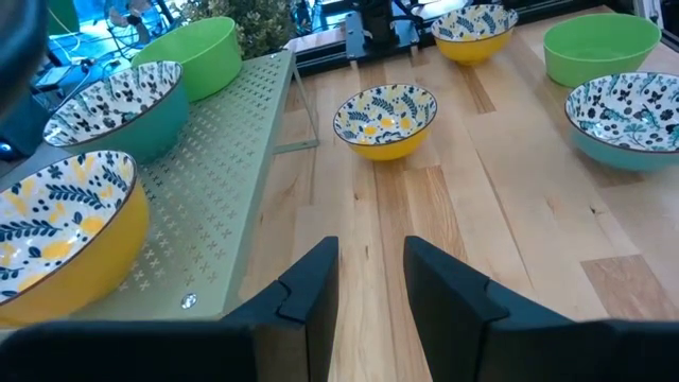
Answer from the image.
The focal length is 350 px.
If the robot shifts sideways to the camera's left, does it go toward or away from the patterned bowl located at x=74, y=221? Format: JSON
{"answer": "toward"}
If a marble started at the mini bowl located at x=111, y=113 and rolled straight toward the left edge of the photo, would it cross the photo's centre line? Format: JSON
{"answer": "no"}
